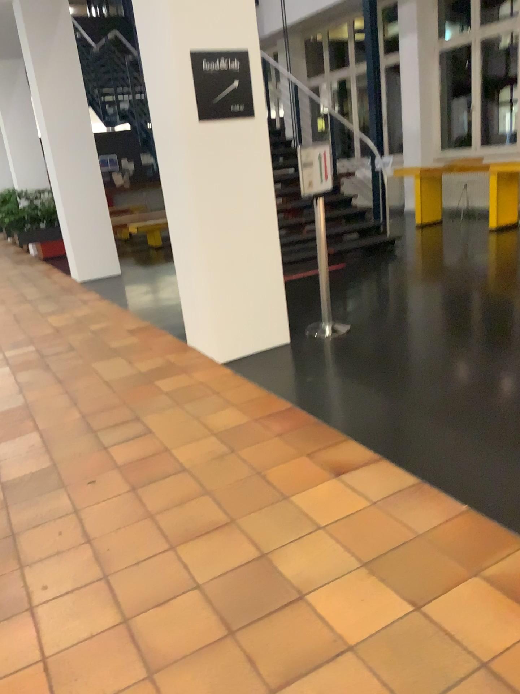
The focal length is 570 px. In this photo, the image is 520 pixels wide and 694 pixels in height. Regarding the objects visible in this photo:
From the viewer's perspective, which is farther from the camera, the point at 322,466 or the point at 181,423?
the point at 181,423

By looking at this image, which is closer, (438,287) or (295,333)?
(295,333)

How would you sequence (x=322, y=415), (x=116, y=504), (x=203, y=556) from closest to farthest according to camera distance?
1. (x=203, y=556)
2. (x=116, y=504)
3. (x=322, y=415)

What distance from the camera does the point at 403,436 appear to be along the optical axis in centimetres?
273

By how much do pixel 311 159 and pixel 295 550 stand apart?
277 centimetres

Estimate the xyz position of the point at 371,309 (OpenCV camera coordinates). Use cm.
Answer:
(84, -23, 431)

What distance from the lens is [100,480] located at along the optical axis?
2.66 metres

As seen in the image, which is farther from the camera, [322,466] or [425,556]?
[322,466]

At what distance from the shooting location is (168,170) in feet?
12.3

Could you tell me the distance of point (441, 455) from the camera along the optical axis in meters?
2.51

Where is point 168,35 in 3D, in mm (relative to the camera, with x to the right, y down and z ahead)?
(-550, -1838, 3467)

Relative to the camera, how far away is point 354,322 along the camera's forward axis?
4.10 metres

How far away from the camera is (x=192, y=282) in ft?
13.3

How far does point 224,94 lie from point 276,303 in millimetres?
1431

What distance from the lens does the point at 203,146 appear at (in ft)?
11.8

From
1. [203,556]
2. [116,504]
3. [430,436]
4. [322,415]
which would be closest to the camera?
[203,556]

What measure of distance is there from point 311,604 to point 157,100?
314 cm

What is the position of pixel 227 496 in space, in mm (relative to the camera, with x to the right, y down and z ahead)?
(-132, 662, 2424)

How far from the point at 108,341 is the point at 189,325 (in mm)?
822

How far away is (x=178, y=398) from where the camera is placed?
3.45 meters

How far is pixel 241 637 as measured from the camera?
1673mm

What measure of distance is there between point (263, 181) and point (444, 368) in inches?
66.5

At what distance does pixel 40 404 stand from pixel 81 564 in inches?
68.3
